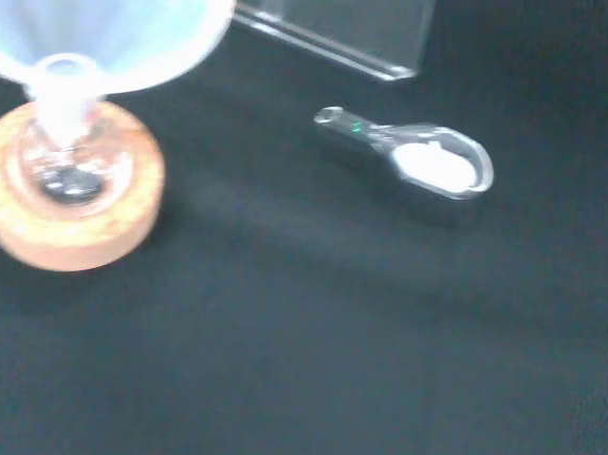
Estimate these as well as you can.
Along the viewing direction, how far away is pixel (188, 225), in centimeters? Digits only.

33.3

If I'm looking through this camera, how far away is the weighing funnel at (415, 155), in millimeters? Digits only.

383

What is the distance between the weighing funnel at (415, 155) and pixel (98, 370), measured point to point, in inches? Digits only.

8.3

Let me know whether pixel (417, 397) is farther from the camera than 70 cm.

no

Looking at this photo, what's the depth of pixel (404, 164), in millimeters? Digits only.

382

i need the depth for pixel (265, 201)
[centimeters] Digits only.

35.1

